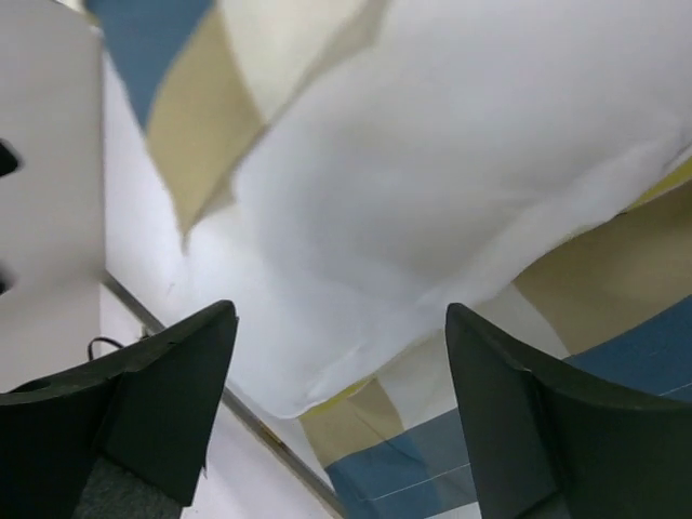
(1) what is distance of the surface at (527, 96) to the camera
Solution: 0.154 m
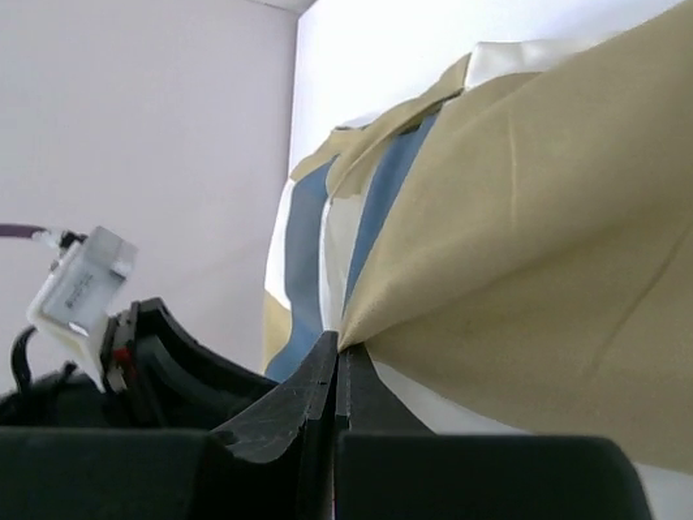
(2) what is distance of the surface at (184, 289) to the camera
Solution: 0.851 m
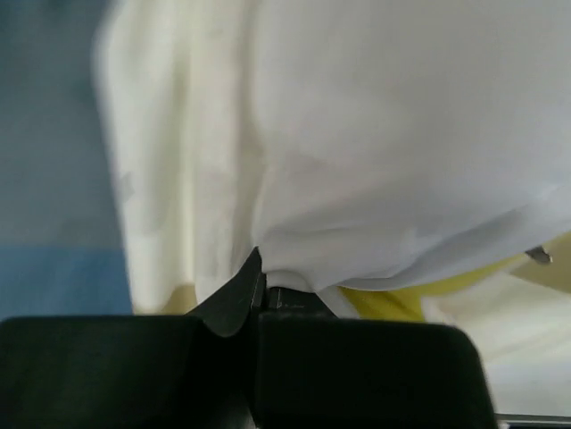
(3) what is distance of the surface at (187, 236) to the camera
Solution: 0.247 m
